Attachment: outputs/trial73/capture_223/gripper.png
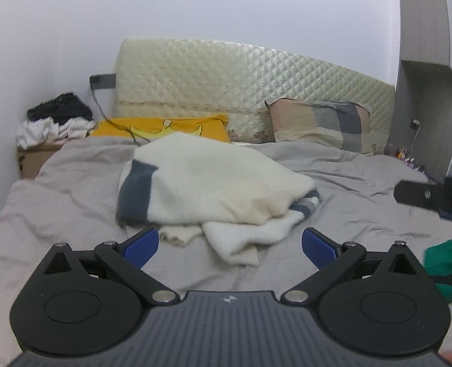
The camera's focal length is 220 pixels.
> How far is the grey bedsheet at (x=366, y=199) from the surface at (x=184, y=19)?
That's roughly 121.0 centimetres.
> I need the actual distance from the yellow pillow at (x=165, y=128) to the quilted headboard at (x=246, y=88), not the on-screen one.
Around 48.4 centimetres.
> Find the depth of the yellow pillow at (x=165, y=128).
Depth: 90.0 centimetres.
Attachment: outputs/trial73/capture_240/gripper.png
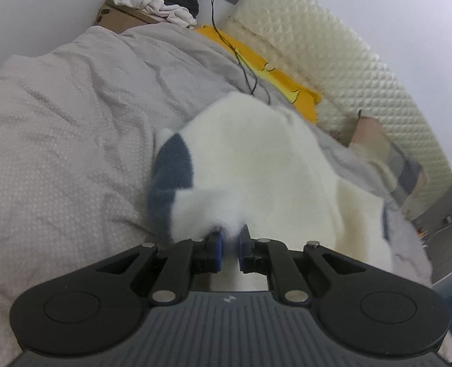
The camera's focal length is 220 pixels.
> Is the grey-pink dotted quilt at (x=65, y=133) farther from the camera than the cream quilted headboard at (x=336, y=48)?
No
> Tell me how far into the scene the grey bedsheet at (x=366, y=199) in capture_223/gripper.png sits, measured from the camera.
About 55.2 centimetres from the camera.
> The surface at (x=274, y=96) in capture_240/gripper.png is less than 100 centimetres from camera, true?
Yes
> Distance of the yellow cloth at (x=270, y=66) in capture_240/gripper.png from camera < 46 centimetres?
No
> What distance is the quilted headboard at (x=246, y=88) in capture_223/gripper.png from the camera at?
About 108.3 centimetres from the camera.
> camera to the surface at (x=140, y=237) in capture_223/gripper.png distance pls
Somewhere near 11.2 centimetres.
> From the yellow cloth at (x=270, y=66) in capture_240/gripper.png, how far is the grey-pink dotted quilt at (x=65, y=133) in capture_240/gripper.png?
Somewhere around 89.4 centimetres.
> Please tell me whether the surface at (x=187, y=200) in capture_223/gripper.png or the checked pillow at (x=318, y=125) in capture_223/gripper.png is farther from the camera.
The checked pillow at (x=318, y=125) in capture_223/gripper.png sits farther back.
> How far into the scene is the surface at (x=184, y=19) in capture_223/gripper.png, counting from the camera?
Looks like 96.8 centimetres.
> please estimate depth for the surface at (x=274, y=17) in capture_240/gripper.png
Its depth is about 83.5 centimetres.
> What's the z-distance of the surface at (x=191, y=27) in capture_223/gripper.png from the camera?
The surface at (x=191, y=27) in capture_223/gripper.png sits about 99.0 centimetres away.
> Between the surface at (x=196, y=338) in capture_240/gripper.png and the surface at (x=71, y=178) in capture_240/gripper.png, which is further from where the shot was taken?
My answer is the surface at (x=71, y=178) in capture_240/gripper.png.
